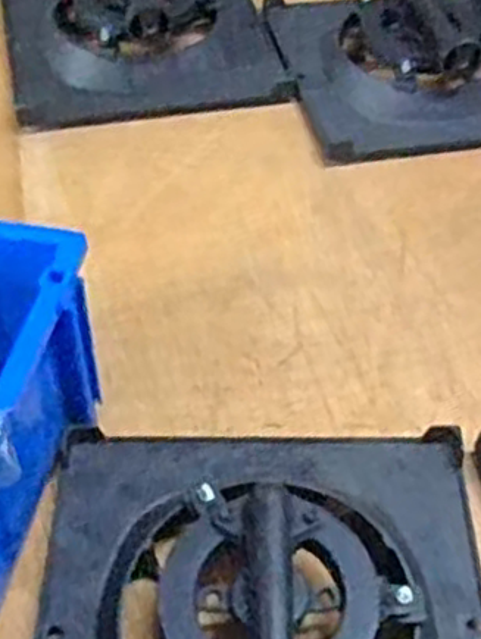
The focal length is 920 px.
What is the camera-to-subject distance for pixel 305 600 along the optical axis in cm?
55.7

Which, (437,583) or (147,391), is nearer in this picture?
(437,583)

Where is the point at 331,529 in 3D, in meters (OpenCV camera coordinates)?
(0.058, 0.132, 0.576)

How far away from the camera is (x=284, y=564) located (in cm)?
54.0

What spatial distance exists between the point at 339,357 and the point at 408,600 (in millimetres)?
250

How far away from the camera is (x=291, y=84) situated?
100.2 cm

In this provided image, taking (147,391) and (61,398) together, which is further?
(147,391)

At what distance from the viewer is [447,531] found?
0.642 metres

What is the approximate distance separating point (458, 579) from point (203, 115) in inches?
22.71

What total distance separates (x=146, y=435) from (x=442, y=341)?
269 millimetres

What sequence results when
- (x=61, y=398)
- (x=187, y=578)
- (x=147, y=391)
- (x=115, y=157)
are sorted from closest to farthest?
(x=187, y=578)
(x=61, y=398)
(x=147, y=391)
(x=115, y=157)

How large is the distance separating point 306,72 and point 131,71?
192 millimetres

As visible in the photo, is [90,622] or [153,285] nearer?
[90,622]

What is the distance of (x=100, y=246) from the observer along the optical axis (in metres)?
0.850

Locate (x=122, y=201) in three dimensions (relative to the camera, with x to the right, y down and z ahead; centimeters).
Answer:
(-11.2, -11.3, 88.7)

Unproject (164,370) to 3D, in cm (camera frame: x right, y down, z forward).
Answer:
(-6.2, 4.2, 75.5)

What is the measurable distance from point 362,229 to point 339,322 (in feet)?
0.394

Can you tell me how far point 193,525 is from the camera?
0.601 m

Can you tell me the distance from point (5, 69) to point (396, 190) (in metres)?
0.453

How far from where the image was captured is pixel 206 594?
0.570 metres

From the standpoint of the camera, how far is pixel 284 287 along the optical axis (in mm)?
821

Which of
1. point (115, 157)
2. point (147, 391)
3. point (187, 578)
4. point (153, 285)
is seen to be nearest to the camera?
point (187, 578)

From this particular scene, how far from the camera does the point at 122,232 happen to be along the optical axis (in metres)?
0.859
